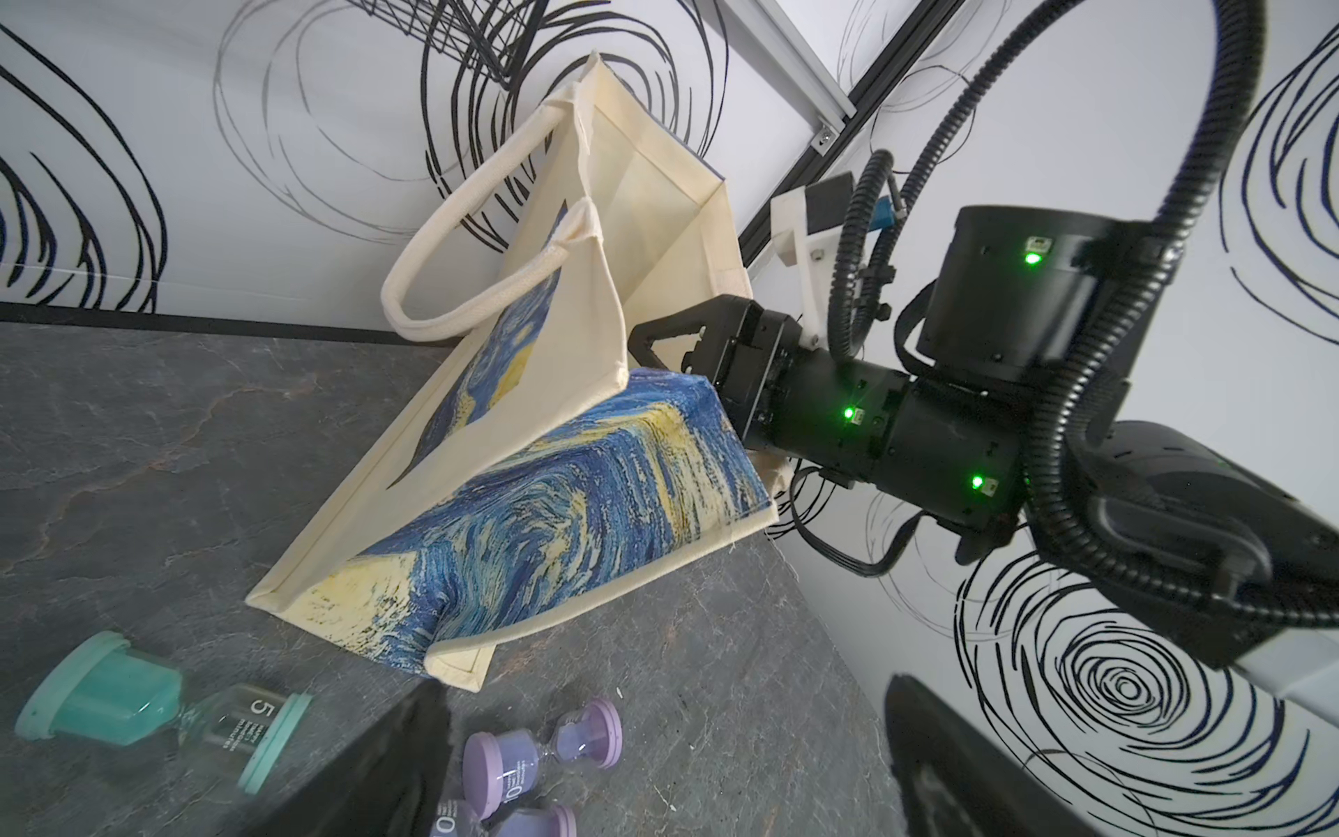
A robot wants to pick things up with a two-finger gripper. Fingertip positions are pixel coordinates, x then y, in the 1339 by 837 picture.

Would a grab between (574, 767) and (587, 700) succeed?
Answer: No

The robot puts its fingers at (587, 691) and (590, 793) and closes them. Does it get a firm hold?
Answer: No

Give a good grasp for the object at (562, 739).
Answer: [[575, 790], [596, 691]]

